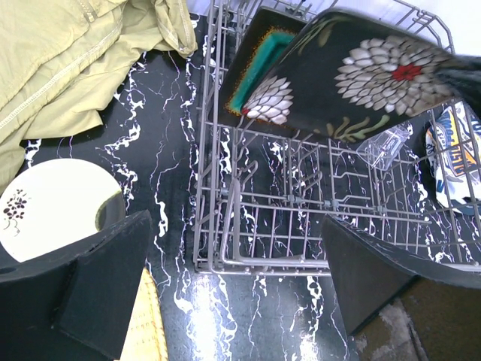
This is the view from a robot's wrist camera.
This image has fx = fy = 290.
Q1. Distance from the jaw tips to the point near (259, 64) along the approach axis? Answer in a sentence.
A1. Along the gripper's pointing direction, the point near (259, 64) lies ahead of the fingertips by 26.1 cm.

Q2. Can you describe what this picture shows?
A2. A gripper's dark fingers reach over a metal wire rack with a dark flower-patterned piece in it, while a white dish and some cloths lie nearby.

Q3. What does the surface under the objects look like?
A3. It is a glossy black surface with white marble-like veins.

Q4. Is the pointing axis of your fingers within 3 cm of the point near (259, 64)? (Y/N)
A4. N

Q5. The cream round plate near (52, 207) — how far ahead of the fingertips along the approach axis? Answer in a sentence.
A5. In the pointing direction, the distance still to close between the jaws and the cream round plate near (52, 207) is 14.7 cm.

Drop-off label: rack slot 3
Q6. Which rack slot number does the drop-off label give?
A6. The label gives rack slot 3.

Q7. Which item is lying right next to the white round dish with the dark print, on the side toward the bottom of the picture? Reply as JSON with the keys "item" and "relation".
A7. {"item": "yellow cloth", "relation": "next to the white round dish"}

